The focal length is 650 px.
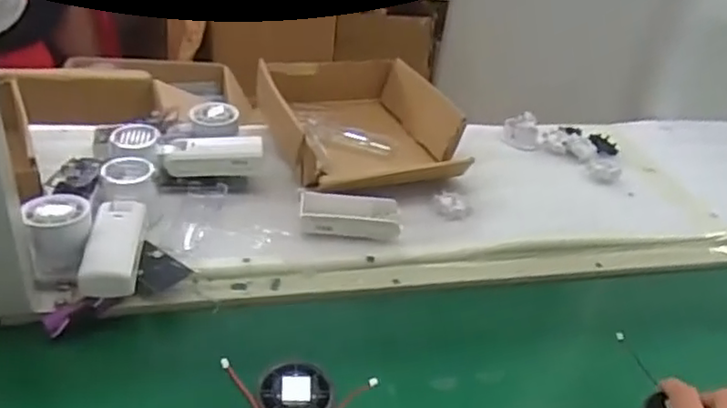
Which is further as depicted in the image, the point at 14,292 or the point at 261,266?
the point at 261,266

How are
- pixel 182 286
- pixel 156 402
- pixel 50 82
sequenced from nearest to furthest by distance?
1. pixel 156 402
2. pixel 182 286
3. pixel 50 82

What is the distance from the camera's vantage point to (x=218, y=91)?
65.38 inches

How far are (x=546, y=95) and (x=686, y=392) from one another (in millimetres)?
1094

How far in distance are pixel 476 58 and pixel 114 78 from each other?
897mm

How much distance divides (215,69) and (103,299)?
115.9 cm

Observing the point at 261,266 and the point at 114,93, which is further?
the point at 114,93

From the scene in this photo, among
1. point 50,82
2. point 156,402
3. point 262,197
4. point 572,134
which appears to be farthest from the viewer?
point 50,82

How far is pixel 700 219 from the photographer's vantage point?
2.653ft

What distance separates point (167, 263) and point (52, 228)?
0.103 metres

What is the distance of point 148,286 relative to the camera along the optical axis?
1.925ft

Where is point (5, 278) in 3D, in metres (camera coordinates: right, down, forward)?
(-0.291, 0.060, 0.529)

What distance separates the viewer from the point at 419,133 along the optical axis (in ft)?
2.933

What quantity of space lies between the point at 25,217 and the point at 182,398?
0.693ft

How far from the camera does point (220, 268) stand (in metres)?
0.623

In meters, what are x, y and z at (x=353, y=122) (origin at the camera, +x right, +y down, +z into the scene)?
(-0.013, -0.113, 0.903)

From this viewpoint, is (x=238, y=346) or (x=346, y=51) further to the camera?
(x=346, y=51)

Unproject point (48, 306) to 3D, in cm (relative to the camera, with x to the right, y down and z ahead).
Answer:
(-27.5, 8.9, 56.9)

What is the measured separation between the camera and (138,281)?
1.924 feet

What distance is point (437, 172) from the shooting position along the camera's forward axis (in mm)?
771

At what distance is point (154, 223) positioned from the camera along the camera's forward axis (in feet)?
2.177

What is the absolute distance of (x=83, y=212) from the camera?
591mm

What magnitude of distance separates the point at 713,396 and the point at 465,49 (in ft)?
4.426
